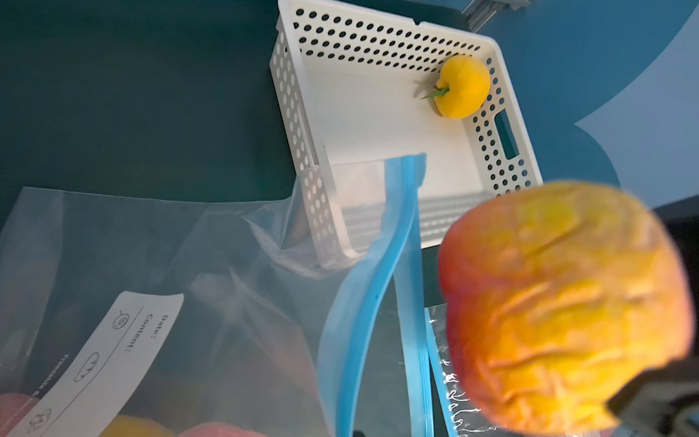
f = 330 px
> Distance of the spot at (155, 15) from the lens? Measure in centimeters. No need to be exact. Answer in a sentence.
The camera is separated from the spot at (155, 15) by 34 centimeters.
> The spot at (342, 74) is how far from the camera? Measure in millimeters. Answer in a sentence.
From the viewpoint of this photo, the spot at (342, 74) is 436 millimeters away.
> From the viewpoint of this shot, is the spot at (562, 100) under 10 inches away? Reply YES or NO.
NO
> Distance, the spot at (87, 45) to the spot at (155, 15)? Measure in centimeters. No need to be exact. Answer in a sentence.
Between the spot at (87, 45) and the spot at (155, 15), the distance is 7 centimeters.
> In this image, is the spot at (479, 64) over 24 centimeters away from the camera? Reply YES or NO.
YES
